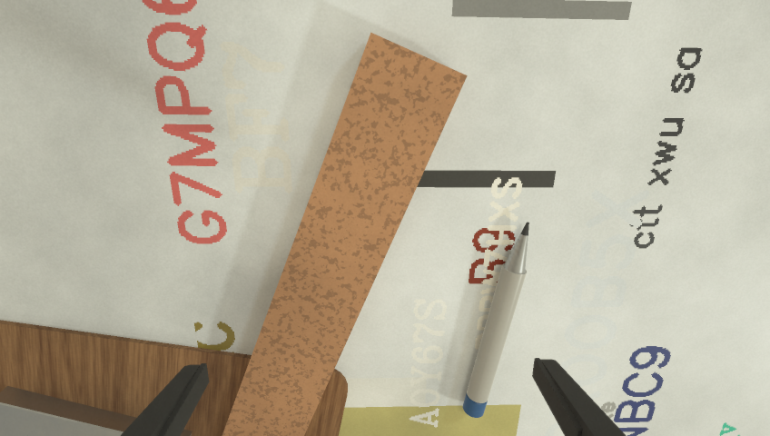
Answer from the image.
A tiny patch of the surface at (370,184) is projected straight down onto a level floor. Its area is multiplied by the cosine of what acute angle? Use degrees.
0 degrees.
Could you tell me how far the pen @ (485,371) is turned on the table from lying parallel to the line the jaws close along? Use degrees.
81 degrees.
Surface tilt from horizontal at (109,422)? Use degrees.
90 degrees.
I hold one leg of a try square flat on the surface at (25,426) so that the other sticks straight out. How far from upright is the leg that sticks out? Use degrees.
0 degrees.
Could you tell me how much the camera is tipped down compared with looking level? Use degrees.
69 degrees.
